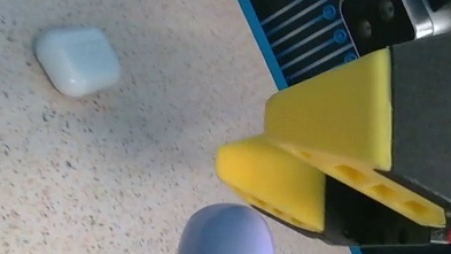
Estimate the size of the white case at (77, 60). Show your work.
True size ~ 4.6 cm
Edges: (65, 27), (90, 95)
Size in the image = sqrt((90 - 65)**2 + (95 - 27)**2) = 72 px
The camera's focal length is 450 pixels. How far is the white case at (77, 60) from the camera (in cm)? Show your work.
Distance = focal length * true size / size in the image = 450 * 4.6 / 72 = 28.8 cm
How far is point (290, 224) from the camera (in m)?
0.23
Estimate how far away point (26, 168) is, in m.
0.25
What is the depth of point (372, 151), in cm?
12.1
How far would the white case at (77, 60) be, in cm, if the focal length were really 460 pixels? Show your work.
Distance = focal length * true size / size in the image = 460 * 4.6 / 72 = 29.4 cm
